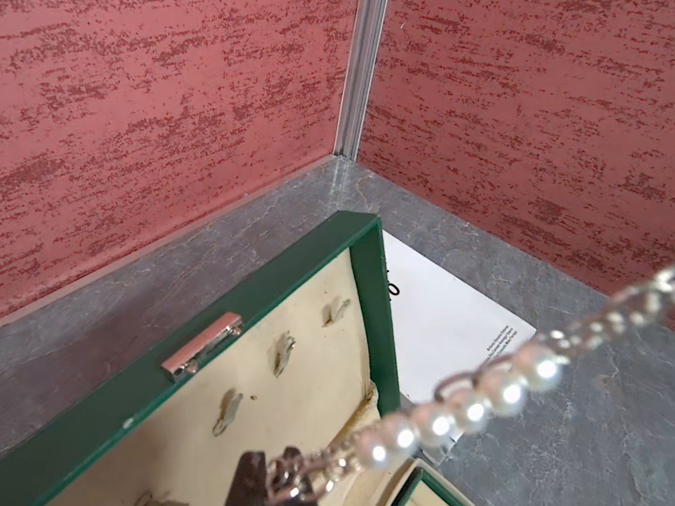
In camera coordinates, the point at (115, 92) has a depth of 37.0 centimeters.
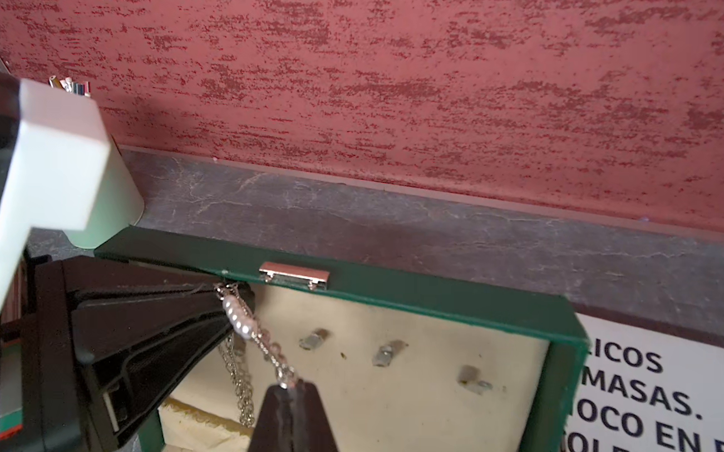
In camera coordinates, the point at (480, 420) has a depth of 20.7 centimeters.
